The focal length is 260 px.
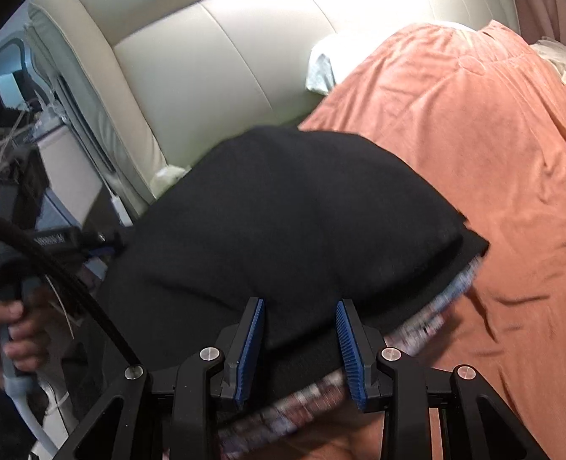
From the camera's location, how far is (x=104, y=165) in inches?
18.56

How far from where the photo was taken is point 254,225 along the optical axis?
6.40 inches

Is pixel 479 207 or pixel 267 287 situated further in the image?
pixel 479 207

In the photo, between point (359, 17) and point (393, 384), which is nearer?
point (393, 384)

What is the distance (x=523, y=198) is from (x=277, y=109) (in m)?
0.517

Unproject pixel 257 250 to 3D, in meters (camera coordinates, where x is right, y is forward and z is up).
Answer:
(-0.015, 0.152, -0.012)

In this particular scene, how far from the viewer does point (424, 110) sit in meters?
0.302

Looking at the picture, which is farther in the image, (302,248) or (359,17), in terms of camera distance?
(359,17)

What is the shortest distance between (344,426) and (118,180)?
0.589m

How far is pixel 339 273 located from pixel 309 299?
0.019 meters

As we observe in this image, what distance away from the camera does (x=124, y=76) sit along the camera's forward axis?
0.409 meters

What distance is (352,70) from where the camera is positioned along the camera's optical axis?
0.372 metres

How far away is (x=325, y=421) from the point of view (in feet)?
0.527

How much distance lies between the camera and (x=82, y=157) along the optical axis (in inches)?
17.23

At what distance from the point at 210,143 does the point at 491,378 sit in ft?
2.024

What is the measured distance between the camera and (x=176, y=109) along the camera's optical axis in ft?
1.599

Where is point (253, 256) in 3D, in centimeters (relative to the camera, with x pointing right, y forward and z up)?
(-1.7, 15.1, -1.5)
